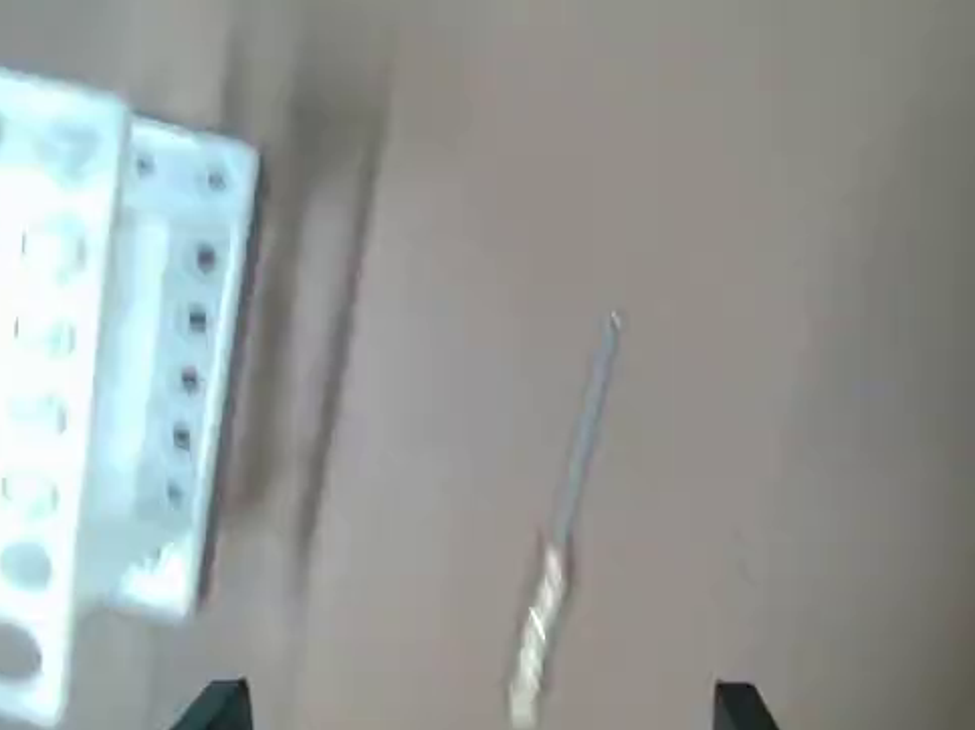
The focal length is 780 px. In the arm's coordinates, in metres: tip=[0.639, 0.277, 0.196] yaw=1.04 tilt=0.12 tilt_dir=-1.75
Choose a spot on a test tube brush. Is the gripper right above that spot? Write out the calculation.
Test tube brush: pixel (564, 523)
Where the gripper would land: (563, 472)
Error right in the picture ~ 0.001 m
Error up in the picture ~ -0.024 m
Picture right, in the arm's axes = (cos(yaw), sin(yaw)) = (cos(1.04), sin(1.04)) = (0.506, 0.862)
Picture up, in the arm's axes = (-sin(yaw), cos(yaw)) = (-0.862, 0.506)
Move = error right * picture right + error up * picture up = 0.001 * (0.506, 0.862) + (-0.024) * (-0.862, 0.506) = (0.021, -0.011) m
New position = tip + move = (0.639, 0.277) + (0.021, -0.011) = (0.660, 0.266) m
Length of the move = sqrt(0.021**2 + (-0.011)**2) = 0.024 m
Lined up (within 0.02 m)? 0.024 >= 0.02, so no
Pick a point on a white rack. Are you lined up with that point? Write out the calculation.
White rack: pixel (45, 363)
Where the gripper would land: (563, 472)
Error right in the picture ~ -0.167 m
Error up in the picture ~ 0.056 m
Picture right, in the arm's axes = (cos(yaw), sin(yaw)) = (cos(1.04), sin(1.04)) = (0.506, 0.862)
Picture up, in the arm's axes = (-sin(yaw), cos(yaw)) = (-0.862, 0.506)
Move = error right * picture right + error up * picture up = -0.167 * (0.506, 0.862) + 0.056 * (-0.862, 0.506) = (-0.133, -0.116) m
New position = tip + move = (0.639, 0.277) + (-0.133, -0.116) = (0.506, 0.161) m
Length of the move = sqrt((-0.133)**2 + (-0.116)**2) = 0.176 m
Lined up (within 0.02 m)? 0.176 >= 0.02, so no
